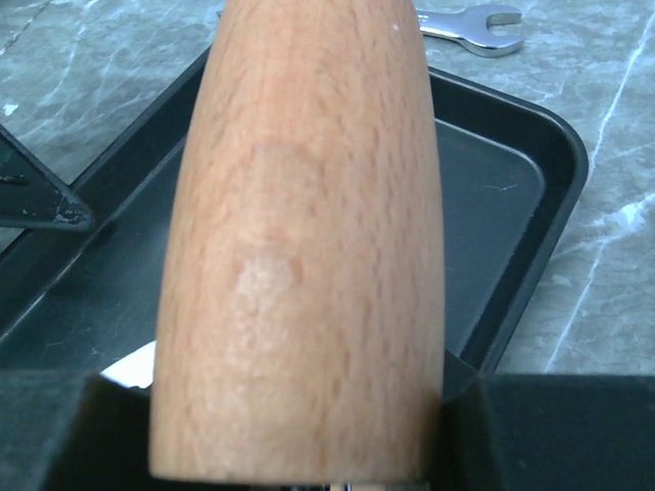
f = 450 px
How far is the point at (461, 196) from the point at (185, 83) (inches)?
About 7.3 in.

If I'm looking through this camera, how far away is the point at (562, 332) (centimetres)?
Roughly 20.2 cm from the viewpoint.

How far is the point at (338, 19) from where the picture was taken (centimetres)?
7.7 cm from the camera.

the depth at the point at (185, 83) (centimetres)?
Approximately 28.6 cm.

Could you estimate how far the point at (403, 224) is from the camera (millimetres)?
About 69 mm.

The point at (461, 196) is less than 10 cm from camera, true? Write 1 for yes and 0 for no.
0

